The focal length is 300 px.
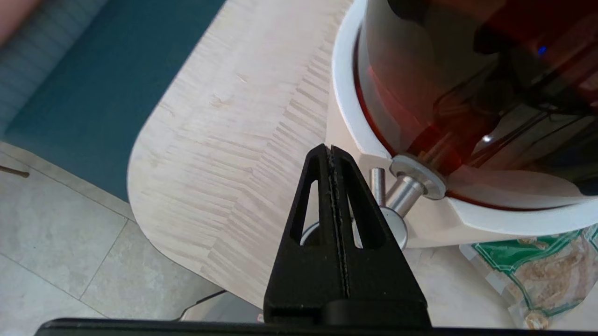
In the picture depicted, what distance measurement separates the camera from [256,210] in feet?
1.33

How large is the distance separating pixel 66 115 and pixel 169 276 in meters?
0.64

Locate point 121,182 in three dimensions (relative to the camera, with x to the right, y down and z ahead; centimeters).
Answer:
(-44.0, 3.1, 73.3)

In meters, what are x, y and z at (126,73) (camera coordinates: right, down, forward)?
(-0.477, -0.262, 0.815)

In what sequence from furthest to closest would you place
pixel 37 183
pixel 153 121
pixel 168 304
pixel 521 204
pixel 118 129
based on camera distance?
pixel 37 183, pixel 168 304, pixel 118 129, pixel 153 121, pixel 521 204

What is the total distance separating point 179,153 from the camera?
434mm

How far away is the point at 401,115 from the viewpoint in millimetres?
143

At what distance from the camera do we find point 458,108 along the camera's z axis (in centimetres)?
11.3

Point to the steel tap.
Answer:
(397, 195)

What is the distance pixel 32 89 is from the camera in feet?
2.71

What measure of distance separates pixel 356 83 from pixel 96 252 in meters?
1.34

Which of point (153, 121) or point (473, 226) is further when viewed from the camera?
point (153, 121)

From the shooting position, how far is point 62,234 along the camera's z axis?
119.6 centimetres

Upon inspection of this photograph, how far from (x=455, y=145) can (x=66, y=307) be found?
1.47 metres

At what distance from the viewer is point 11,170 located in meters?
1.27

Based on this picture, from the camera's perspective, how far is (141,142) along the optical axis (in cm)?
44.1

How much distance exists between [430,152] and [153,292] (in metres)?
1.23

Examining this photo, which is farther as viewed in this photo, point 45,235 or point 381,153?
point 45,235
